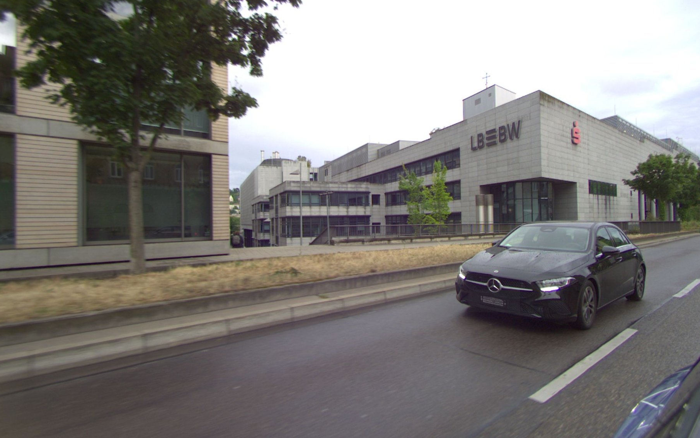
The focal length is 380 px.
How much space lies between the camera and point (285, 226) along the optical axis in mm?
56830

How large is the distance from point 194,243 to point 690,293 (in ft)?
45.1

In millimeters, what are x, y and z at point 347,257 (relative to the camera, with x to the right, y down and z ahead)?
(-67, 1048, 10790)

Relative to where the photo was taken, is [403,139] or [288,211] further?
[403,139]

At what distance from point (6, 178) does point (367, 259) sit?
440 inches

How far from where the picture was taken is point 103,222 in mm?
12482

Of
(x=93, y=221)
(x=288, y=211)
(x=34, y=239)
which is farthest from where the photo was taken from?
(x=288, y=211)

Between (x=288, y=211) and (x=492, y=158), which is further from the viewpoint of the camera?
(x=288, y=211)

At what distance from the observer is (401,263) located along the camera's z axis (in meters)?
8.74

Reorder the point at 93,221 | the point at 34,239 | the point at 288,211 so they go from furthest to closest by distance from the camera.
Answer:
1. the point at 288,211
2. the point at 93,221
3. the point at 34,239

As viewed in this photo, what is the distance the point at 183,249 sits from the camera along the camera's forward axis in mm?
13666

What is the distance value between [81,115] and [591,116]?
47867 millimetres

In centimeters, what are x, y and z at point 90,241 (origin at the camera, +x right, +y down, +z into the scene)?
(-829, 69, 1218)

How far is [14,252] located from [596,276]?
45.6ft

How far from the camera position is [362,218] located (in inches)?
2384

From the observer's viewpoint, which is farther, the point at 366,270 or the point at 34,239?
the point at 34,239

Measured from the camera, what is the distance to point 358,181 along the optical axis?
60.4 m

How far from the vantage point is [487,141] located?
40.5 m

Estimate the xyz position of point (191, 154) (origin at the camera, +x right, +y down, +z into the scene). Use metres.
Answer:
(-5.93, -2.31, 14.22)

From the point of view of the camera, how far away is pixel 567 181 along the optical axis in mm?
41023

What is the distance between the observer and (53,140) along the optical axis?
443 inches

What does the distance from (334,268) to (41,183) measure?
9.53 m

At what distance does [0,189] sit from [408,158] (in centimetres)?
4985
